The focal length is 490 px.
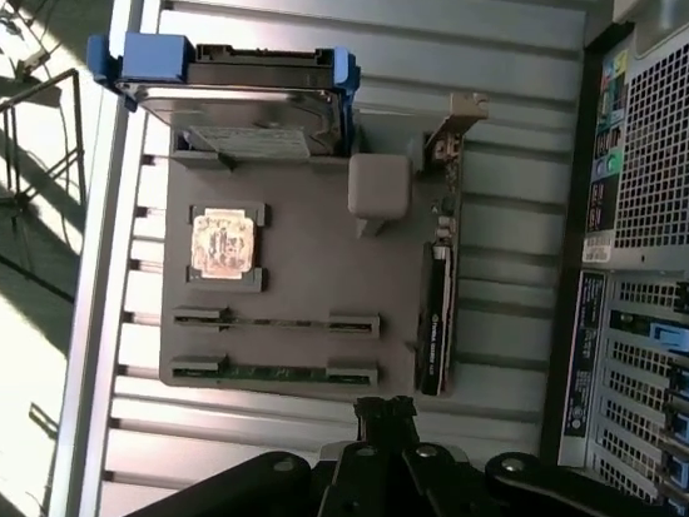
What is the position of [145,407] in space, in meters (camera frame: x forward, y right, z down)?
(0.374, -0.149, 0.112)

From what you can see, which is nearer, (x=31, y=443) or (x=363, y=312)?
(x=363, y=312)

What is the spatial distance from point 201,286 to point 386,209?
17.9 centimetres

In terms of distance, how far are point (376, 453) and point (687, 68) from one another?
0.890 ft

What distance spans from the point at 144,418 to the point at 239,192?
0.607 ft

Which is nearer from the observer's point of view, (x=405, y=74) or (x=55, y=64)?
(x=405, y=74)

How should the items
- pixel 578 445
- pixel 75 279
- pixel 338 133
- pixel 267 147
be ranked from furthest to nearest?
pixel 75 279
pixel 578 445
pixel 267 147
pixel 338 133

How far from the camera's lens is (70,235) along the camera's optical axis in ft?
3.931

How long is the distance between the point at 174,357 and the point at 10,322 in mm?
1095

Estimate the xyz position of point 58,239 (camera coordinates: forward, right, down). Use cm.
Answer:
(119.8, -68.9, -4.6)

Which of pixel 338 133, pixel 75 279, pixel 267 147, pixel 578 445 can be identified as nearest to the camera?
pixel 338 133

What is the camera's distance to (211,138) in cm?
29.1

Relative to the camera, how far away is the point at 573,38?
1.210 feet

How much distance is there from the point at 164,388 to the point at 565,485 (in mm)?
339

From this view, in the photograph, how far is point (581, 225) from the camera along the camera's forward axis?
350 millimetres

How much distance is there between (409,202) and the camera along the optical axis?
226 mm

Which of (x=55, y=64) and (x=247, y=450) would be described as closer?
(x=247, y=450)

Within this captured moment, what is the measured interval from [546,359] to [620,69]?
21.3cm

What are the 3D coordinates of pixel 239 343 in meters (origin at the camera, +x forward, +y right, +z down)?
(0.362, -0.076, 0.062)

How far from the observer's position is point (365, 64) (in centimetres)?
37.2

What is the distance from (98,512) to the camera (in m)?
0.374

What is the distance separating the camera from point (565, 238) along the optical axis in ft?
1.156

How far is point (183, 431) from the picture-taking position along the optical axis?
0.374 m
